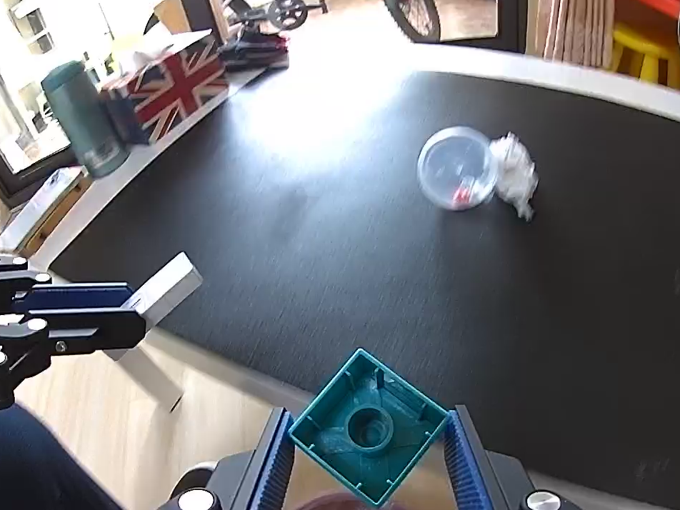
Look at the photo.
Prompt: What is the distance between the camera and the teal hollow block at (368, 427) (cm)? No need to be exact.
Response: about 11 cm

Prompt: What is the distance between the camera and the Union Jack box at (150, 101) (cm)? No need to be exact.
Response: about 47 cm

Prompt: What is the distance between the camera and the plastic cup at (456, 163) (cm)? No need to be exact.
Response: about 31 cm

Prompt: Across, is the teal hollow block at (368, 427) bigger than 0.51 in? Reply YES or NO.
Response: YES

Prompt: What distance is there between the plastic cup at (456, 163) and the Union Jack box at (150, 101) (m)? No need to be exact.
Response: about 0.41 m

